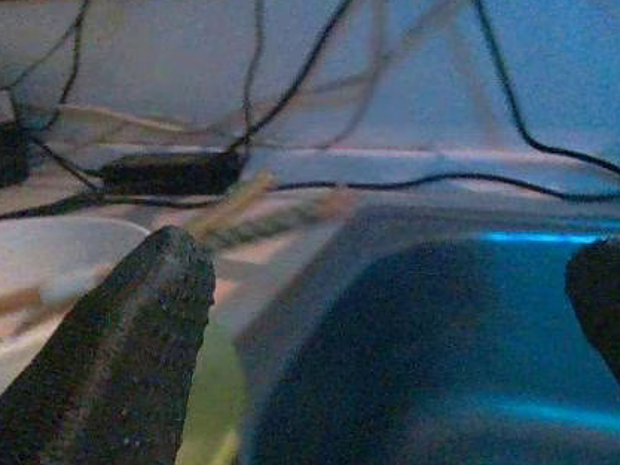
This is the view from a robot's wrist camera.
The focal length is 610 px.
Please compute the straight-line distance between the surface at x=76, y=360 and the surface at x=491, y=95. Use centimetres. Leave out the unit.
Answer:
49.6
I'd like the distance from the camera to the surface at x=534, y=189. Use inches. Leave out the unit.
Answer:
20.2
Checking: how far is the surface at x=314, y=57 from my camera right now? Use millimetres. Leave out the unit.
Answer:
497
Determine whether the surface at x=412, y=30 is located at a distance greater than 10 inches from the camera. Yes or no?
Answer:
yes
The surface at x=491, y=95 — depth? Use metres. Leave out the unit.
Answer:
0.511
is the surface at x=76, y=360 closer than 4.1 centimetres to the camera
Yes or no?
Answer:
no
